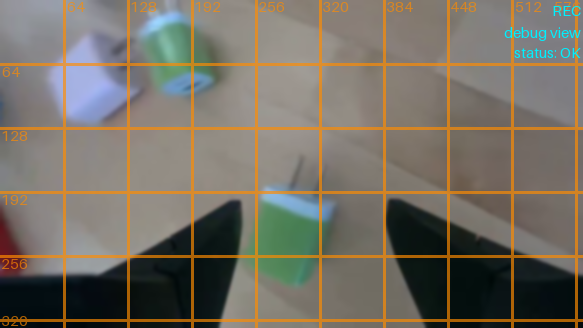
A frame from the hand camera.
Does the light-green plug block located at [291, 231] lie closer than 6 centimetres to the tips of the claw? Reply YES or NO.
YES.

